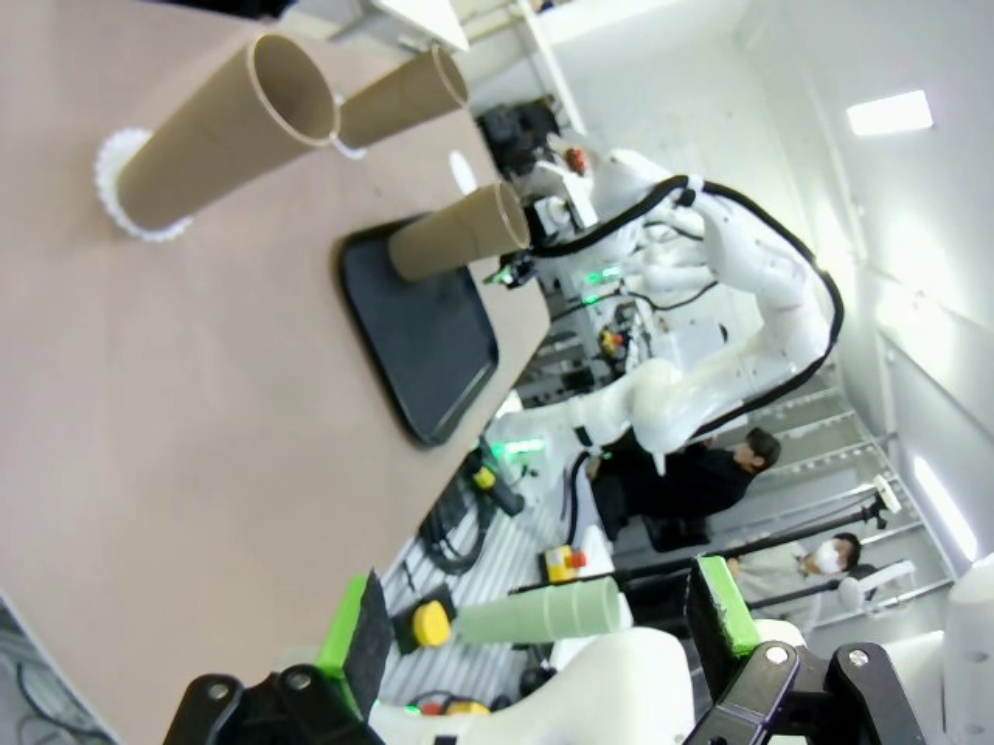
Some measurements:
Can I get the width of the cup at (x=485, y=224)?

7.0 cm

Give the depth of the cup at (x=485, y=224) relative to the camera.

62.2 cm

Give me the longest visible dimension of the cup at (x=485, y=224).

17.0 cm

